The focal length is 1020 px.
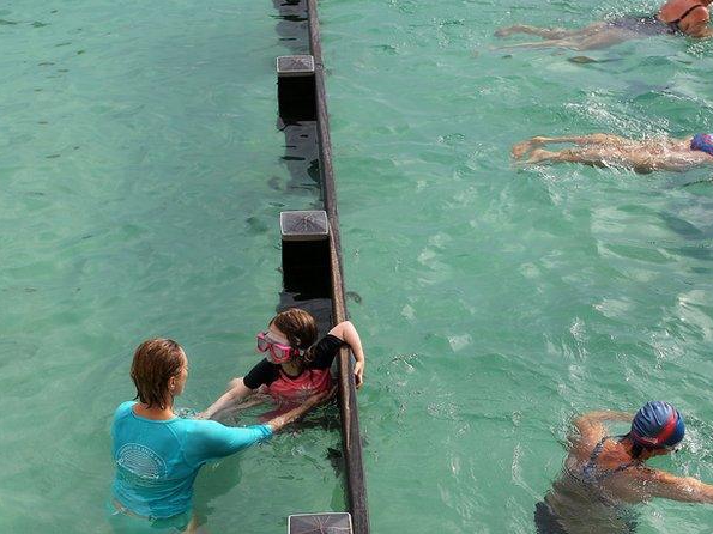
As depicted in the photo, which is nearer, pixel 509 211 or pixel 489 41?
pixel 509 211

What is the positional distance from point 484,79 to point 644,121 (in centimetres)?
170

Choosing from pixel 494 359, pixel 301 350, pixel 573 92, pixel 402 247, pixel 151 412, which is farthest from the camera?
pixel 573 92

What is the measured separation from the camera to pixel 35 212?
27.5 ft

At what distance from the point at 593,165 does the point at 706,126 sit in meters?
1.48

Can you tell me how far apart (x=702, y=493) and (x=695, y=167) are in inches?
160

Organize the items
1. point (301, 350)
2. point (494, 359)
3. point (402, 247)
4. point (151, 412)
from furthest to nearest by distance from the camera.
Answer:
1. point (402, 247)
2. point (494, 359)
3. point (301, 350)
4. point (151, 412)

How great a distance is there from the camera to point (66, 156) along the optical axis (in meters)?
9.24

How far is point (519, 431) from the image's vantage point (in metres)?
6.05

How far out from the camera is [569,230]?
26.3ft

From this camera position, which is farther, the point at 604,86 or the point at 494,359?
the point at 604,86

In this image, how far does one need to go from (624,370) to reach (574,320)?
623 millimetres

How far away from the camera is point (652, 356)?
659cm

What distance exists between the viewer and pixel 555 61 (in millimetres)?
10661

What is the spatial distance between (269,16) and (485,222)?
5444mm

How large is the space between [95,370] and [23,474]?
0.98m

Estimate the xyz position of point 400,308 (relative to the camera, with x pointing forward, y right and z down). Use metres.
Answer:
(7.15, 0.31, 0.29)

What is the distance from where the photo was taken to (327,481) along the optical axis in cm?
571

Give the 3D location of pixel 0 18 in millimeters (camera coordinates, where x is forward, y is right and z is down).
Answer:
(12200, -4279, -2989)

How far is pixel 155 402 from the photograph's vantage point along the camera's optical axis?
4.63 metres

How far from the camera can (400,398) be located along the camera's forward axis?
630 centimetres

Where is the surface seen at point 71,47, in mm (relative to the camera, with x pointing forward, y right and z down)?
(11541, -3243, -2500)

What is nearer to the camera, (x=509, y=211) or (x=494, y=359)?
(x=494, y=359)
